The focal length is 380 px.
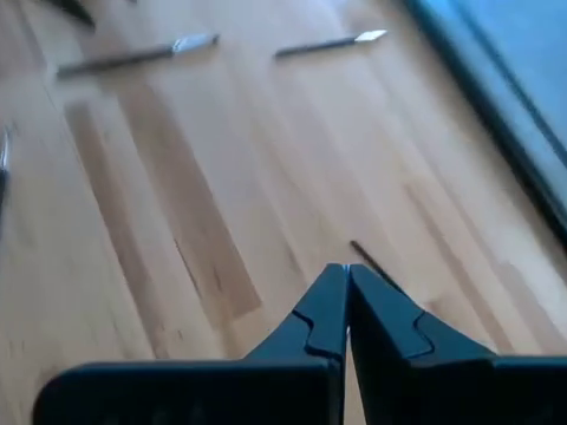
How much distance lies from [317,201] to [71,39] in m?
0.277

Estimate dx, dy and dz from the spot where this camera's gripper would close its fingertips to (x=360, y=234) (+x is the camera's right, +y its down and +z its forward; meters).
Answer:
(0.053, 0.002, 0.246)

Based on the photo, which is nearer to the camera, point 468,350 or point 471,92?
point 468,350

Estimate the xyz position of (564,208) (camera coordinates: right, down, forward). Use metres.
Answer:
(0.303, -0.004, 0.387)

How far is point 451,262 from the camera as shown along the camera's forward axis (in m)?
0.359

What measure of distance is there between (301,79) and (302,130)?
0.064 metres

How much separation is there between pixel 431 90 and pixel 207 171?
27.8cm

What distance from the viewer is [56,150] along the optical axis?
1.091ft

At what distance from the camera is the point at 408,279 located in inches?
13.60

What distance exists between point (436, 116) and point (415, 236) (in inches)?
6.06

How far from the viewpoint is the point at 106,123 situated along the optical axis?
1.146ft

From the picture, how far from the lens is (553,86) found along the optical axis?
5.836 feet

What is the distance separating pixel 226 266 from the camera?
32.2cm

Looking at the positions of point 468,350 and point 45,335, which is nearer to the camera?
point 468,350

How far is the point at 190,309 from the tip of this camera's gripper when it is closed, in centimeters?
22.5

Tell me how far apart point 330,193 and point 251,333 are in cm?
14.6

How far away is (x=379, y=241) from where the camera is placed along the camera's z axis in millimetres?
354

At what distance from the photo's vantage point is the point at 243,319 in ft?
1.014

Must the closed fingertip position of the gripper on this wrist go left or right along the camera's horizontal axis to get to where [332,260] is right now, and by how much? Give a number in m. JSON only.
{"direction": "right", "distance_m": 0.025}

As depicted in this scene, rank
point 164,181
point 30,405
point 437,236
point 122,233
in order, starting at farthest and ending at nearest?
1. point 437,236
2. point 164,181
3. point 122,233
4. point 30,405

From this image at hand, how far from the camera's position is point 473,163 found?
408 mm

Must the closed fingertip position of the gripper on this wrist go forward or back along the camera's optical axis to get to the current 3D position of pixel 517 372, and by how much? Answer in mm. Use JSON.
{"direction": "back", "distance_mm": 75}

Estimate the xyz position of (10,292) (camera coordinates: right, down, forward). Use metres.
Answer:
(-0.195, 0.057, 0.289)

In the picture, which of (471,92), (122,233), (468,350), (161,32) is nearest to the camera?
(468,350)

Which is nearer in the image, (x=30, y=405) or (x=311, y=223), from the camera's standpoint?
(x=30, y=405)

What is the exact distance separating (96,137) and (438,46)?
396 millimetres

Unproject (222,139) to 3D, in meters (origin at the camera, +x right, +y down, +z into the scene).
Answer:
(-0.056, -0.068, 0.364)
